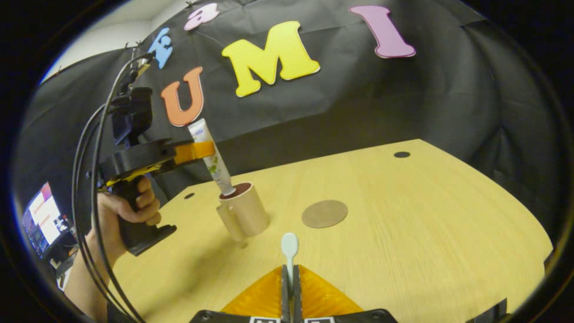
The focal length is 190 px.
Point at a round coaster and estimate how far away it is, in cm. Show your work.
Location: (324, 213)
Edge pixels: (302, 217), (347, 210)
Span in pixels = sqrt((347 - 302)^2 + (217 - 210)^2) = 46 px
Physical span ≈ 9.5 cm
Distance from the camera = focal length * physical span / span in pixels = 190 * 9.5 / 46 = 39.2 cm
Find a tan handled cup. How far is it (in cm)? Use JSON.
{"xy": [241, 210], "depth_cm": 34.2}
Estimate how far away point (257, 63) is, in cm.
60.1
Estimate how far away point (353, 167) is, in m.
0.559
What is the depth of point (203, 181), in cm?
91.3
